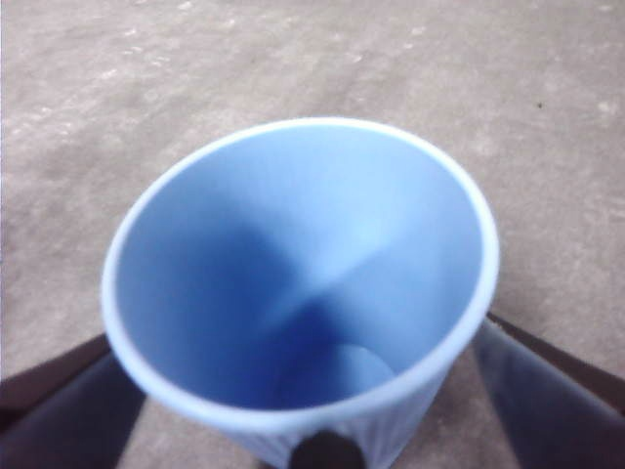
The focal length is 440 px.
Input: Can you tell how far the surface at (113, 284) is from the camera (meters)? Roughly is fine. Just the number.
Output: 0.09
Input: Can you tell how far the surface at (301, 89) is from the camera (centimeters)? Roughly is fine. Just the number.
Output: 33
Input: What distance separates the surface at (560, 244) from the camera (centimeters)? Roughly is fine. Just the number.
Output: 21
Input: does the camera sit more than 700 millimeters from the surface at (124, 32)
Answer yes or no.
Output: No.
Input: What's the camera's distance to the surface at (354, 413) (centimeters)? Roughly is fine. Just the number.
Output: 7
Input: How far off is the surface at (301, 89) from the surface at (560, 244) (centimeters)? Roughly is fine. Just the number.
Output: 21
